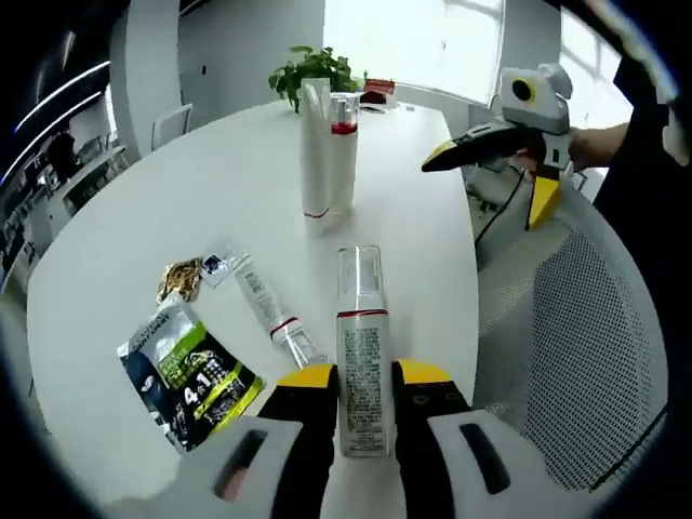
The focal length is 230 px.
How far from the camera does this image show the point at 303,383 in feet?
0.29

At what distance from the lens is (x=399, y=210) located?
1.164 ft

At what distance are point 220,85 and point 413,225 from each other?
11.030 feet

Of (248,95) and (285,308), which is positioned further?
(248,95)

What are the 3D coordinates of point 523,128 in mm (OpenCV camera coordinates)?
(190, -144, 166)

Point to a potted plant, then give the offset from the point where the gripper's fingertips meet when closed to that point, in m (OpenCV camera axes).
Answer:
(314, 67), offset (-0.148, -0.823, 0.550)

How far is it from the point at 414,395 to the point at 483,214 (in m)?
1.74

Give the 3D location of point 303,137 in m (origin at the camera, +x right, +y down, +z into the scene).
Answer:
(-0.047, -0.118, 0.197)

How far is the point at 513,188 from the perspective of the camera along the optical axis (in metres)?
1.41

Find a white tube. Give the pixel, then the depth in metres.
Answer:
[315,152], 0.212 metres

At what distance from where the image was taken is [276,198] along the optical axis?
35.8 cm

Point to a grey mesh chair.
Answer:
[573,357]

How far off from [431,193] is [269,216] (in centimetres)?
29.5

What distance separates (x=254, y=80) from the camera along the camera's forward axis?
1958 millimetres

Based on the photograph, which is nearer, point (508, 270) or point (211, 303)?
point (211, 303)

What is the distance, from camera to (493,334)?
0.697ft

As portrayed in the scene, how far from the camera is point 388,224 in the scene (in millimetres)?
328

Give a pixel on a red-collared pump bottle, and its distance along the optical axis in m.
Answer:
(343,145), 0.252 m

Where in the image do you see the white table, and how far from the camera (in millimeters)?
(411, 248), 296 millimeters

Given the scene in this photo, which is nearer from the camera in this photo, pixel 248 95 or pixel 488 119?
pixel 488 119

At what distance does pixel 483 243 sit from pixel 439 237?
0.07 m

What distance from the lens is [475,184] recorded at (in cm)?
139.1

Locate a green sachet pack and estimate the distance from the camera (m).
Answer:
[189,374], 0.153 m
